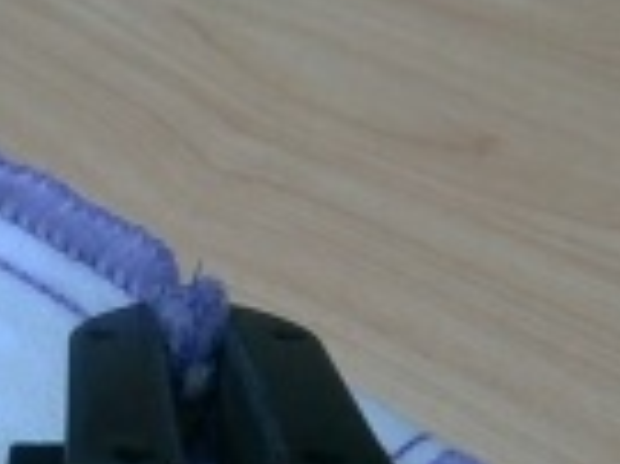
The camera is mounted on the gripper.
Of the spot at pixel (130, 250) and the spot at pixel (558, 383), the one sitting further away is the spot at pixel (558, 383).
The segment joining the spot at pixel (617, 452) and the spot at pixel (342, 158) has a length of 9.4cm.
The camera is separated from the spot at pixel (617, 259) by 23.8cm.
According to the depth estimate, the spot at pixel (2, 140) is 25.1cm from the camera.
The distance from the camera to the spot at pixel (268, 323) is 10.2cm.
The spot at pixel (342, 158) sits 25.5cm from the camera.
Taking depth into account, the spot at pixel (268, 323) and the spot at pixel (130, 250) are 1.6cm apart.
